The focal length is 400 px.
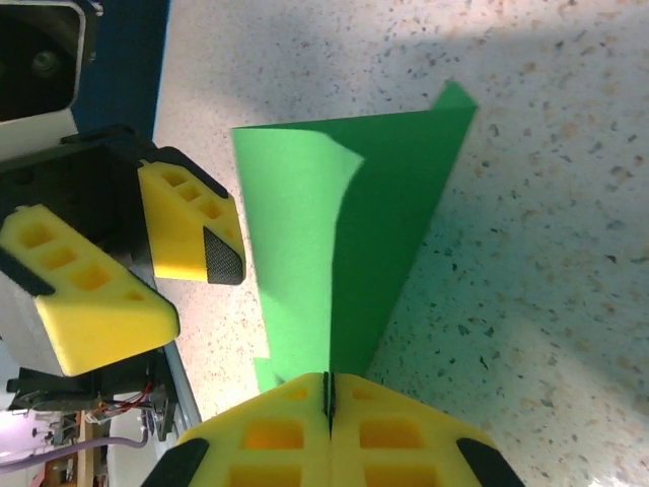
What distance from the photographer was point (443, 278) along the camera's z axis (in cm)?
13.9

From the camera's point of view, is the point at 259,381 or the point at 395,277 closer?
the point at 395,277

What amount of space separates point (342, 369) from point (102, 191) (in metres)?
0.133

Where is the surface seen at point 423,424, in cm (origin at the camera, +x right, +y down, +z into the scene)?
(1.7, 3.0, 6.7)

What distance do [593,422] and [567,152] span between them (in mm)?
70

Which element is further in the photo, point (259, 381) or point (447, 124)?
point (259, 381)

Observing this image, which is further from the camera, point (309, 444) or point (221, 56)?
point (221, 56)

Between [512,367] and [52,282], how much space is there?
0.140m

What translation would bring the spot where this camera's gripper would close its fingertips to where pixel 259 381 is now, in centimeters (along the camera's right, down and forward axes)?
(-4.5, 5.3, 16.4)

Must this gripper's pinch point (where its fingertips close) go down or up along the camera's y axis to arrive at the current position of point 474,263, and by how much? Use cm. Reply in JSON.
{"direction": "up", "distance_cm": 2.9}

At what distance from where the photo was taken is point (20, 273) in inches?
4.58

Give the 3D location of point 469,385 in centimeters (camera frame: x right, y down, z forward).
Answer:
(4.7, 4.5, 12.9)

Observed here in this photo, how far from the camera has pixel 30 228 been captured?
129mm

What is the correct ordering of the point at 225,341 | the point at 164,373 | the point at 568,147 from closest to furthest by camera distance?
the point at 568,147, the point at 225,341, the point at 164,373

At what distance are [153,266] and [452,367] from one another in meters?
0.143

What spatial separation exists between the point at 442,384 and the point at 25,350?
14.4 cm

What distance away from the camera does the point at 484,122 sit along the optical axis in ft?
0.421

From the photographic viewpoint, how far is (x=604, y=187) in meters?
0.099

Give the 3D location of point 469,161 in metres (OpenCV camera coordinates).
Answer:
(0.048, -0.029, 0.133)

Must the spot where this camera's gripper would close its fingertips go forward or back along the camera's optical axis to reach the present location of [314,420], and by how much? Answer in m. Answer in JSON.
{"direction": "back", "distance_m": 0.025}

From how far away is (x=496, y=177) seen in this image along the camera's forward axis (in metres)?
0.124

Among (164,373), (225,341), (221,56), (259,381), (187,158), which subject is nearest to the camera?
(187,158)

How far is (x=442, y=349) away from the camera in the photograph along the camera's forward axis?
138 millimetres

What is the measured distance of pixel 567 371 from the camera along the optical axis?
0.104 meters

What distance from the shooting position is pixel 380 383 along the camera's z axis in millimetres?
164

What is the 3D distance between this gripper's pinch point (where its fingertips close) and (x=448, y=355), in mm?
59

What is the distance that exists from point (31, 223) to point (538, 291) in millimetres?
159
